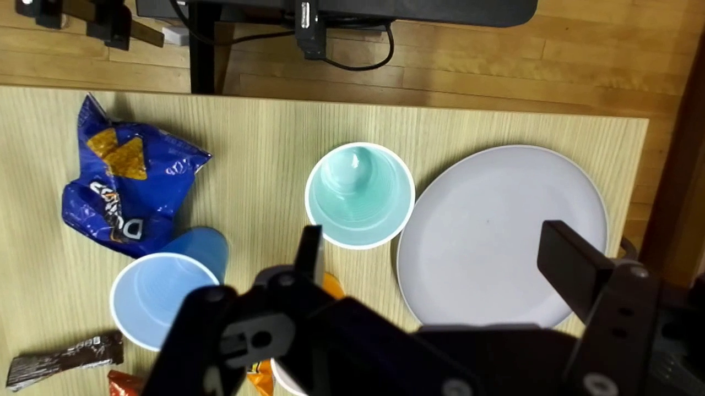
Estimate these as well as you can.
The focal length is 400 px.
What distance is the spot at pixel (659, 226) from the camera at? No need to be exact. approx. 141 cm
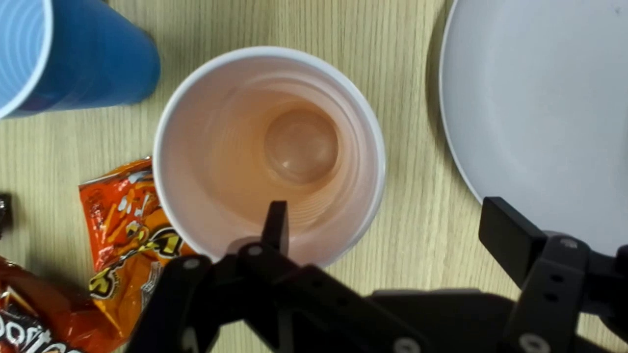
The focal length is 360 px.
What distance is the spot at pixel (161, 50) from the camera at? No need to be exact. approx. 26 cm
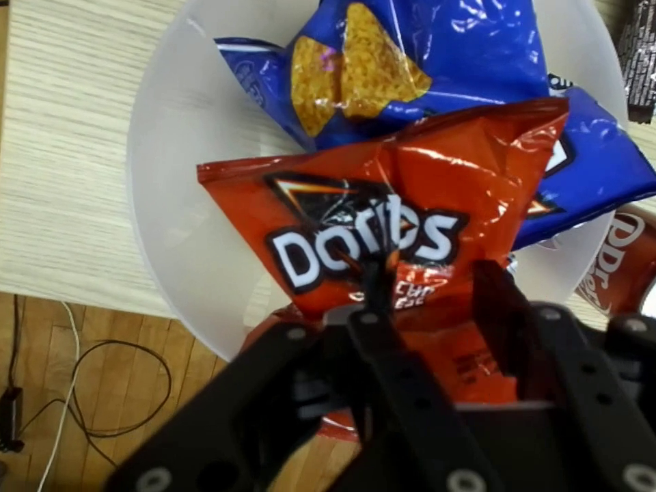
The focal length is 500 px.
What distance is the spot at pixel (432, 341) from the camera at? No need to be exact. approx. 15 cm
